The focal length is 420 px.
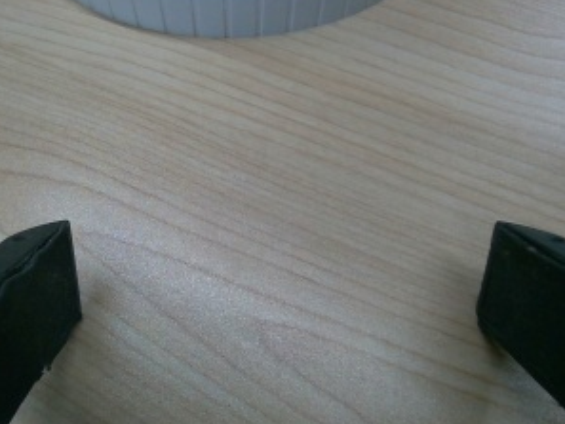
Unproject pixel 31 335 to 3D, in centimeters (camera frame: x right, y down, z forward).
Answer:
(-4.2, 2.1, 6.5)

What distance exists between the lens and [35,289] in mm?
65

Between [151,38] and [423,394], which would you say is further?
[151,38]

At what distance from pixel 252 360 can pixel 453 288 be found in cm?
5.0

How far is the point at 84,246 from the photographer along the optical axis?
9.8 cm

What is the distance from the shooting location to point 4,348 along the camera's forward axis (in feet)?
0.190

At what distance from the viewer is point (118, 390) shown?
84 mm

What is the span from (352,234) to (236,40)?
0.075m

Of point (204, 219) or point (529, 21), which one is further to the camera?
point (529, 21)

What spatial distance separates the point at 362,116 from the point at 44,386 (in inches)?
4.16

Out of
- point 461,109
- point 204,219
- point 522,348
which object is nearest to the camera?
point 522,348

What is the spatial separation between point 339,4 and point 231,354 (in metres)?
0.112

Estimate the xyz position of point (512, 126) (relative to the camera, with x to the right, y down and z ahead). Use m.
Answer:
(0.066, -0.025, 0.125)

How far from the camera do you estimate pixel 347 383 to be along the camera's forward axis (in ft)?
0.294

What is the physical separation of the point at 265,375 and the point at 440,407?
37 mm

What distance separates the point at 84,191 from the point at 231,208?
39 mm

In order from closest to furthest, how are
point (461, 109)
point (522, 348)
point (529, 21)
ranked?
point (522, 348), point (461, 109), point (529, 21)

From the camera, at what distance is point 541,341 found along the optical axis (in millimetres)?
75

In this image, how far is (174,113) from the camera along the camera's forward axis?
0.118 metres

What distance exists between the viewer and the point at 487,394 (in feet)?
0.300

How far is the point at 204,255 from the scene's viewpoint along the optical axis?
0.100 meters

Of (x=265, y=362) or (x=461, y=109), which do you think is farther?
(x=461, y=109)

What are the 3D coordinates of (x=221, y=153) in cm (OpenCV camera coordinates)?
(-1.7, -1.6, 11.3)
